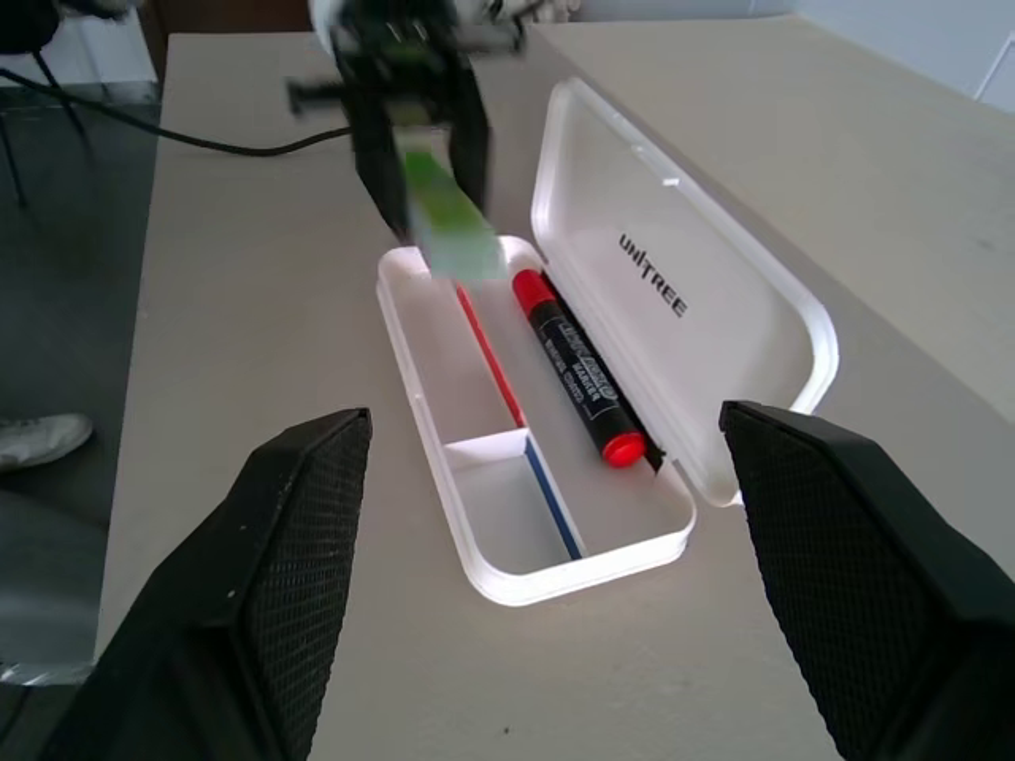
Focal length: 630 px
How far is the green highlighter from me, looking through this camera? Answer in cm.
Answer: Around 22.2 centimetres
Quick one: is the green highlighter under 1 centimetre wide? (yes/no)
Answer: No
